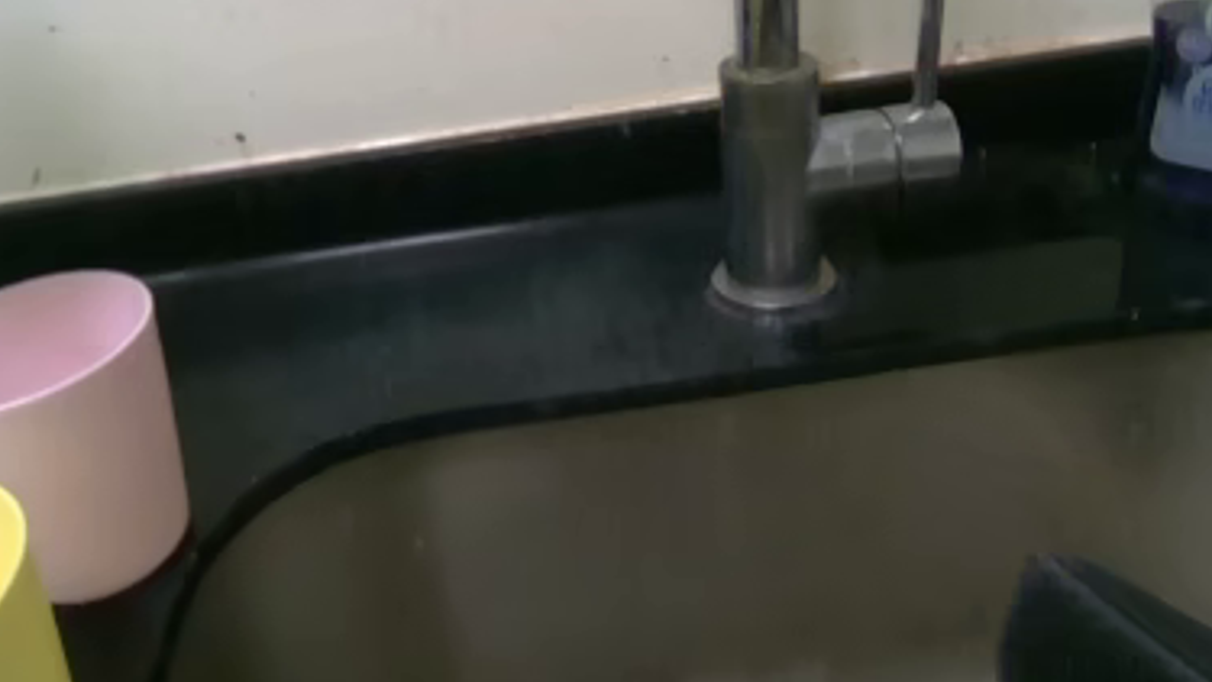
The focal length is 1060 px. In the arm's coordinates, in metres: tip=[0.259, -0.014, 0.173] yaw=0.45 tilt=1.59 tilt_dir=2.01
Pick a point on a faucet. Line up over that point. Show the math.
Faucet: pixel (799, 156)
Spot straight below the gripper: below the image
Gap right in the image ≈ 0.096 m
Gap up in the image ≈ 0.299 m
Image right, in the arm's axes = (cos(yaw), sin(yaw)) = (cos(0.45), sin(0.45)) = (0.900, 0.435)
Image up, in the arm's axes = (-sin(yaw), cos(yaw)) = (-0.435, 0.900)
Move = gap right × image right + gap up × image up = 0.096 × (0.900, 0.435) + 0.299 × (-0.435, 0.900) = (-0.044, 0.311) m
New position = tip + move = (0.259, -0.014) + (-0.044, 0.311) = (0.215, 0.297) m
Distance to move = √((-0.044)² + 0.311²) = 0.314 m
Lined up already (within 0.02 m)? 0.314 ≥ 0.02, so no
